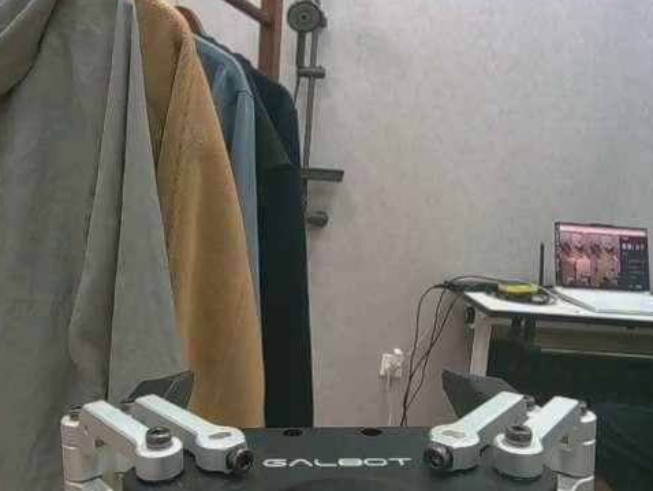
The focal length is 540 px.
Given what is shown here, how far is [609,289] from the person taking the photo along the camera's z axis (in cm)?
189.2

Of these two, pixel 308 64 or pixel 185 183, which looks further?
pixel 308 64

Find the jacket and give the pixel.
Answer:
[279, 252]

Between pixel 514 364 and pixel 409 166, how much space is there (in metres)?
0.79

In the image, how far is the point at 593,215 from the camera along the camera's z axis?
2.08 meters

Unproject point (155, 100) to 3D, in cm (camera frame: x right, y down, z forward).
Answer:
(-17.0, -14.4, 52.6)

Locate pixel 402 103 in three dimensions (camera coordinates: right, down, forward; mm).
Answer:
(275, -521, 2010)

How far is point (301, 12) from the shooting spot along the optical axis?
1.76m

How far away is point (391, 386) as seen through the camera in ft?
6.88

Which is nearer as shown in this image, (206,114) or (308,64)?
(206,114)

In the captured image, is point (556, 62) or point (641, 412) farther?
point (556, 62)

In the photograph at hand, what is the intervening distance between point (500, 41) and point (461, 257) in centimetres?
79.9

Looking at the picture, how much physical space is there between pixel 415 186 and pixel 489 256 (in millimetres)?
389

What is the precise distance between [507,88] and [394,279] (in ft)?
2.67

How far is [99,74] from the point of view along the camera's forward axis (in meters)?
0.46

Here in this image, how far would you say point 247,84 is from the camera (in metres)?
0.63

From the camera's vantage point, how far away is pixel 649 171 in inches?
81.88

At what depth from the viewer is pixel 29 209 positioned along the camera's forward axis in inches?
19.13
